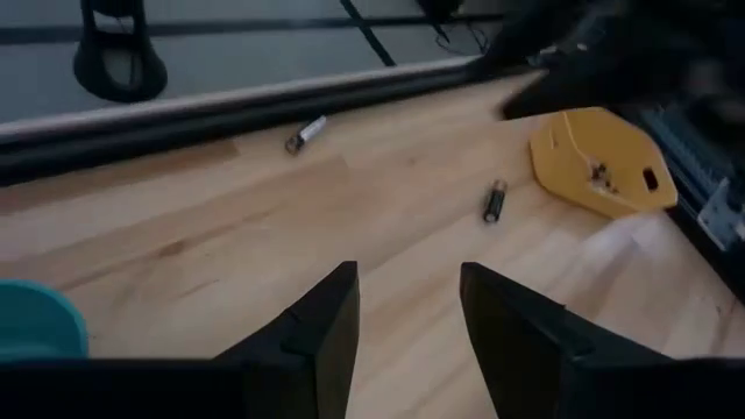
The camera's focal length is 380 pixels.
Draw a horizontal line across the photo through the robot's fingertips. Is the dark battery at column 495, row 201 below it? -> No.
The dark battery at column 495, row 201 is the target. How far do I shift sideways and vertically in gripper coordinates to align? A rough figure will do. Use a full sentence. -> To line the gripper up with the dark battery at column 495, row 201 in its own frame, it should move 100 mm right and 54 mm down.
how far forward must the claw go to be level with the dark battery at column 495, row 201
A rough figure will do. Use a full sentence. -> Along where the gripper points, the separation between its tips and the dark battery at column 495, row 201 is 235 mm.
